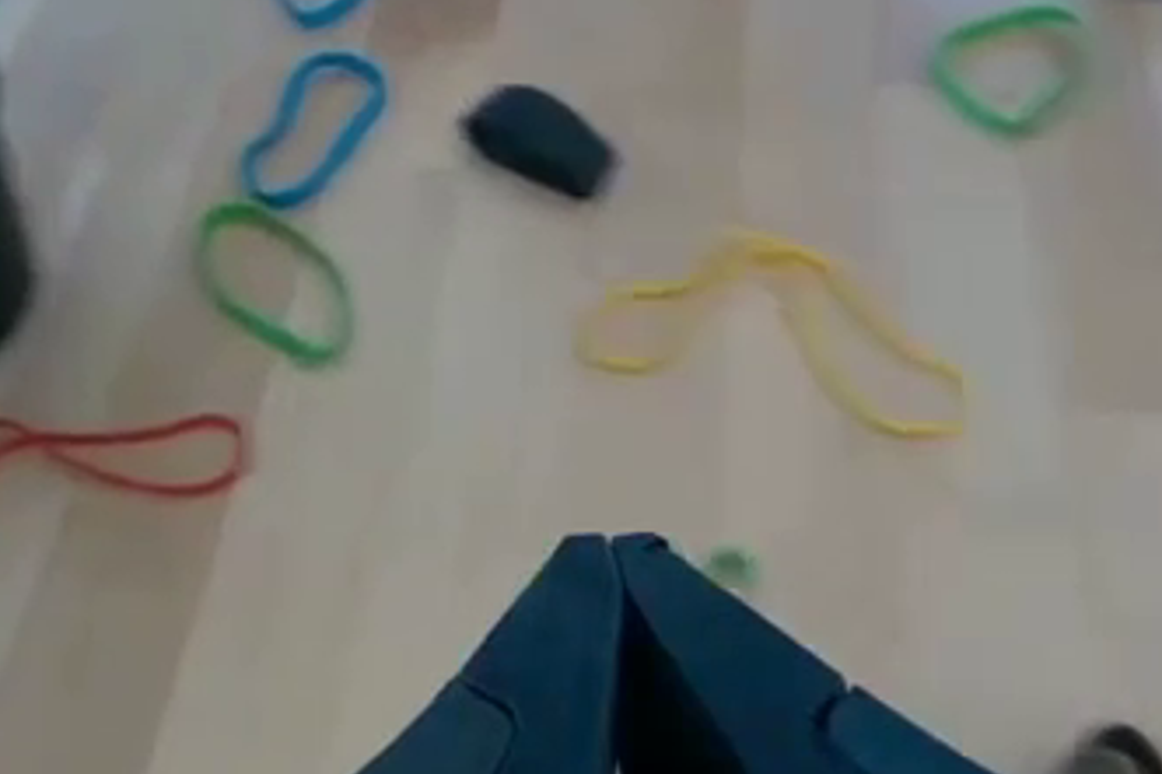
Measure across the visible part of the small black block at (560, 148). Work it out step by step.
Real size ≈ 5.0 cm
Edge pixels: (476, 106), (608, 172)
Size in pixels = √((608 - 476)² + (172 - 106)²) = 148 px
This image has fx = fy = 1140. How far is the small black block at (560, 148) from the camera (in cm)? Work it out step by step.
Depth = focal length · real size / size in pixels = 1140 · 5.0 / 148 = 38.5 cm
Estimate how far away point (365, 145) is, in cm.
40.2
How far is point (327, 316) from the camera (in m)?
0.362
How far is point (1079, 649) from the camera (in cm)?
29.0
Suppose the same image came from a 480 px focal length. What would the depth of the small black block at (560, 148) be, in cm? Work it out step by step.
Depth = focal length · real size / size in pixels = 480 · 5.0 / 148 = 16.2 cm
